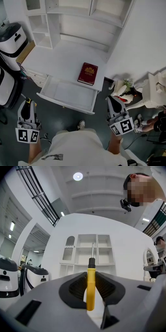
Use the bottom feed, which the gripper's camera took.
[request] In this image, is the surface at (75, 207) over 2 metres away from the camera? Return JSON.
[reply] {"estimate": true}
